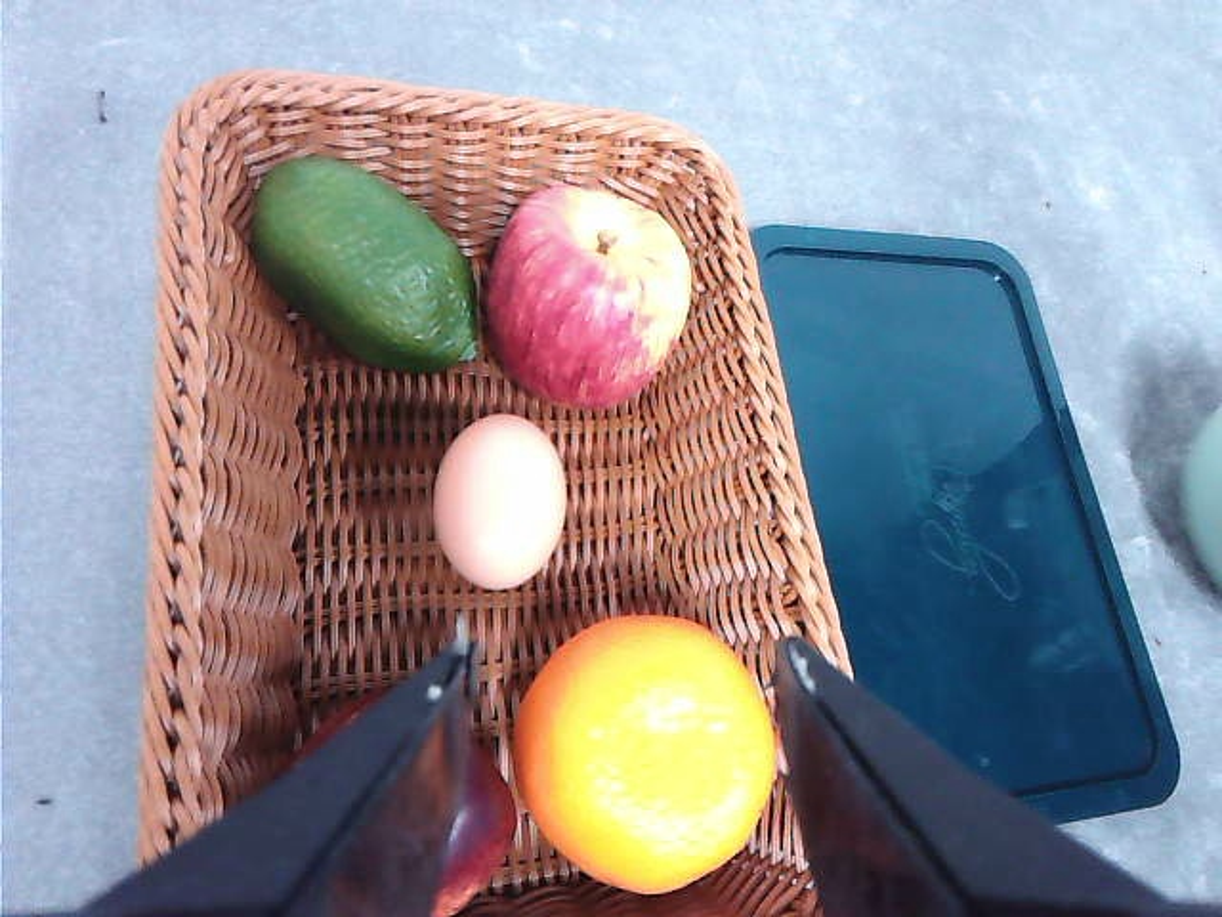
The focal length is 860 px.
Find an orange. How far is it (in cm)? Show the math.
Pixel: (646, 751)
Edge pixels: (579, 635), (714, 870)
Apparent span = √((714 - 579)² + (870 - 635)²) = 271 px
True span ≈ 7.5 cm
Distance = focal length × true span / apparent span = 860 × 7.5 / 271 = 23.8 cm
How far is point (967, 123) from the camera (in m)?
0.496
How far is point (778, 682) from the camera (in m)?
0.120
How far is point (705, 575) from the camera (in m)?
0.313
